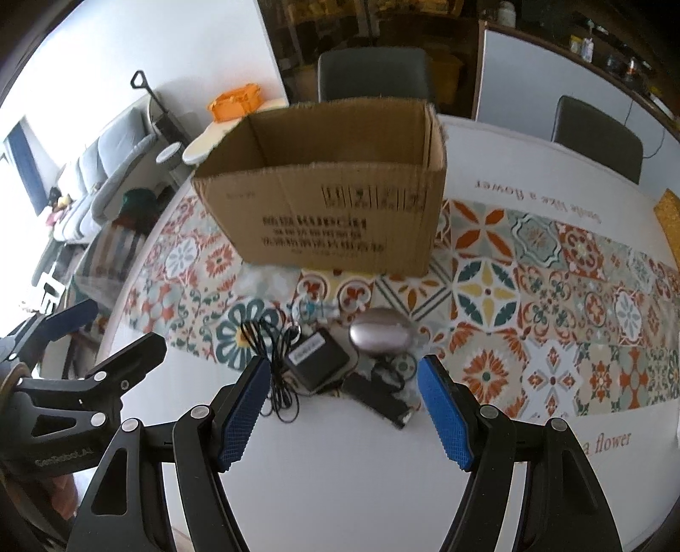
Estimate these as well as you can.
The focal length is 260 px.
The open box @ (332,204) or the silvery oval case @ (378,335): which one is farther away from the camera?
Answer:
The silvery oval case is further away.
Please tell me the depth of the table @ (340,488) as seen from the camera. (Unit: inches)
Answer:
That's 8.1in.
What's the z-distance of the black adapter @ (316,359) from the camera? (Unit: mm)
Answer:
240mm or so.
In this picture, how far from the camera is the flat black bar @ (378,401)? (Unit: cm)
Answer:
The flat black bar @ (378,401) sits about 21.7cm away.
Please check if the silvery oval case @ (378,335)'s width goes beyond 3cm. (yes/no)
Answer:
yes
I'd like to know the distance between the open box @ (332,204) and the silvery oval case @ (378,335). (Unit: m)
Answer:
Roughly 0.127m in a straight line.
